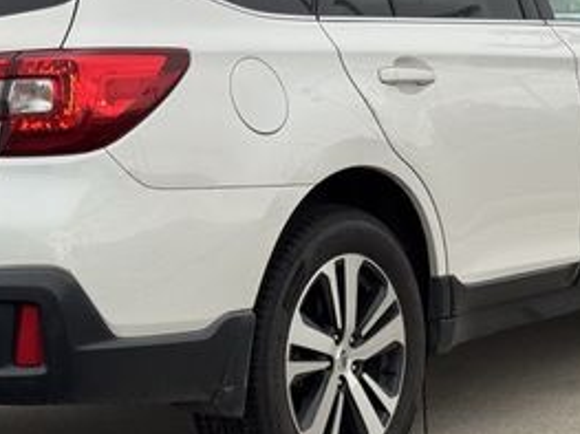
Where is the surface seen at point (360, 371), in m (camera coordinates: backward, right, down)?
(-4.22, 0.19, 0.42)

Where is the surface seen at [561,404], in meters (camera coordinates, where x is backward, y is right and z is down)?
(-5.27, 0.93, 0.64)

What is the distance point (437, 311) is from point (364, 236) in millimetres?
471

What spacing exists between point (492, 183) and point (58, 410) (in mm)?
1769

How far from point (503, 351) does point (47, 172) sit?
3.08m

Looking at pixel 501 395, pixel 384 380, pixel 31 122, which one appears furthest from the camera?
pixel 501 395

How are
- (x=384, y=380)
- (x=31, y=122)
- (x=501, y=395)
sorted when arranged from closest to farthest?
(x=31, y=122), (x=384, y=380), (x=501, y=395)

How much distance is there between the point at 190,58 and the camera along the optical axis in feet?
11.9

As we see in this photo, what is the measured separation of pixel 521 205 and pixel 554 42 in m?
0.57

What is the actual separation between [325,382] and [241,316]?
1.55 feet

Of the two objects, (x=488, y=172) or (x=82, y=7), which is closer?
(x=82, y=7)

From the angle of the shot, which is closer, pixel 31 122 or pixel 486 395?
pixel 31 122

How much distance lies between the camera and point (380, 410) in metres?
4.30

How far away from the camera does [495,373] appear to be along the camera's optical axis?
18.8 ft

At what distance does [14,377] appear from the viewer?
3444mm

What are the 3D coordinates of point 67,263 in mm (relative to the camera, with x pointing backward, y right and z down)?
(-3417, -503, 105)

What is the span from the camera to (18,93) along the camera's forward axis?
3447 millimetres

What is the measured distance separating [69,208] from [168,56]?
0.46 metres

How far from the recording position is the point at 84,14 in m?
3.56

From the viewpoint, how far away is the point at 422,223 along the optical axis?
14.4 feet

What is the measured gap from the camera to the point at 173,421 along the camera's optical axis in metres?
5.14

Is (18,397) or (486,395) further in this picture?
(486,395)

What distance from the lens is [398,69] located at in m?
4.24
